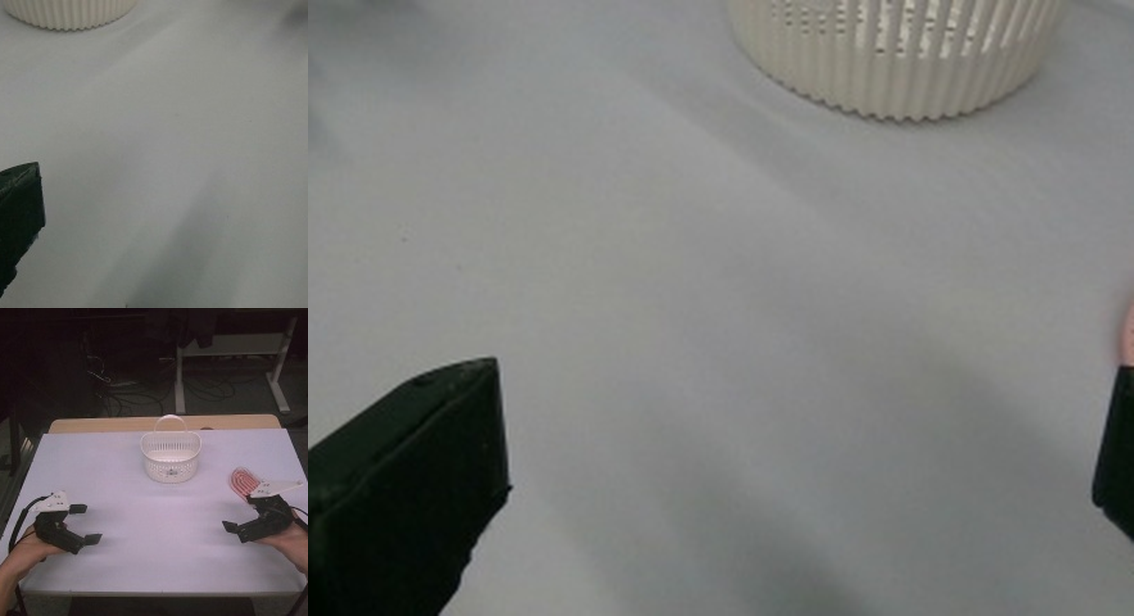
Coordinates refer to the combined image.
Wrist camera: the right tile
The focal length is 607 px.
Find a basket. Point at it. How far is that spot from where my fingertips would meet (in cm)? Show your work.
Where the fingertips would meet: at (785, 368), depth ≈ 11.2 cm
Basket: at (901, 57), depth ≈ 22.0 cm
Ahead = object depth - fingertip depth = 22.0 - 11.2 = 10.8 cm
Right of the fingertips ≈ 5.1 cm
Down from the fingertips ≈ -10.8 cm
Total distance = √(ahead² + right² + down²) = √(10.8² + 5.1² + (-10.8)²) = 16.1 cm
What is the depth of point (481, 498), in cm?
8.2
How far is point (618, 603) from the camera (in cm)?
15.5
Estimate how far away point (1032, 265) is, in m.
0.21
